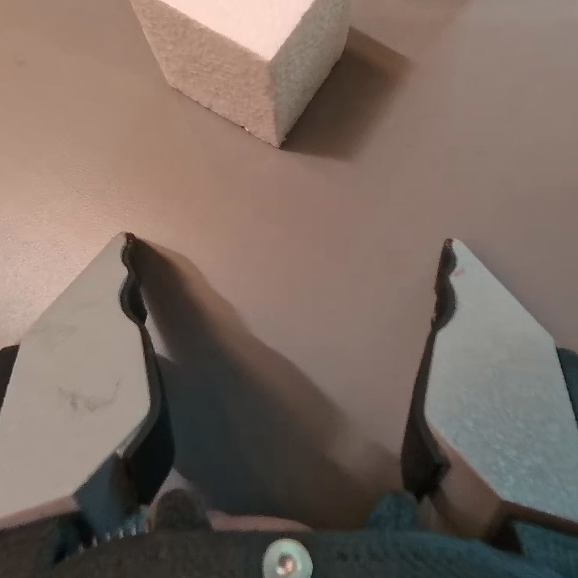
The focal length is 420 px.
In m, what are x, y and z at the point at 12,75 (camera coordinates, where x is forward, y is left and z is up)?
(0.159, 0.106, 0.082)

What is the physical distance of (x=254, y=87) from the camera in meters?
0.12

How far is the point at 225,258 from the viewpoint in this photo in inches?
5.86

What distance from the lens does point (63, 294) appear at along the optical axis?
10.3 cm

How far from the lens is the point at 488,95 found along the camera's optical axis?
158 mm

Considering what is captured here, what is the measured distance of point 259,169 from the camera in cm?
15.4

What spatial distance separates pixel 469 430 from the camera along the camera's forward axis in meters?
0.07

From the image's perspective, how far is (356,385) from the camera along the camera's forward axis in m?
0.14

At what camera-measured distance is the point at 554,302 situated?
0.480 ft

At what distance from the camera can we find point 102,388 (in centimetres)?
7.8
